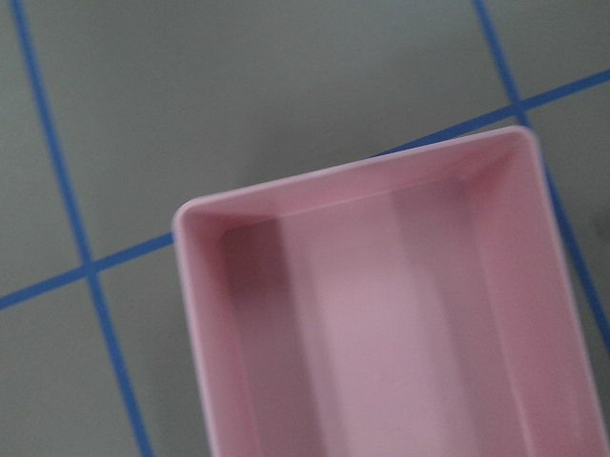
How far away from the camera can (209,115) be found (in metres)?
0.40

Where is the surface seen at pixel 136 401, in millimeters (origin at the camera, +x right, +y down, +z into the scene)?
(-142, 144, 374)

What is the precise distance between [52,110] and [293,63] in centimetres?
21.8

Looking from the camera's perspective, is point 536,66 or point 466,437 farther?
point 536,66

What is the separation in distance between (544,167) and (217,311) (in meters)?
0.31

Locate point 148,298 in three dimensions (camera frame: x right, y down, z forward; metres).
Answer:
(-0.135, 0.058, 0.381)

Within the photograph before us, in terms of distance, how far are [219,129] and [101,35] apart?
139 millimetres

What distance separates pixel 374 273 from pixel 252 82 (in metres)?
0.20

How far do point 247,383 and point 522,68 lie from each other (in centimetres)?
37.2

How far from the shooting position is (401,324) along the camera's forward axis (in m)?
0.38

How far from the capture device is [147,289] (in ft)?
1.25

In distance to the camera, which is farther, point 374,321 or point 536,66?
point 536,66

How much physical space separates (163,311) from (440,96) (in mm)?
311

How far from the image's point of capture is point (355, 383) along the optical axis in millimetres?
375

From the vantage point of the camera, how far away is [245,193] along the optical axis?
0.29m

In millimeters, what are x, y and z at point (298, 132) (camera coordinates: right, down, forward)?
(-6, -88, 396)

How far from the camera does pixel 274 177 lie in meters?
0.39

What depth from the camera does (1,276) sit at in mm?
381

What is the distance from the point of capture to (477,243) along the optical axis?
1.266 feet

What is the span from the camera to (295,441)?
36.9 centimetres
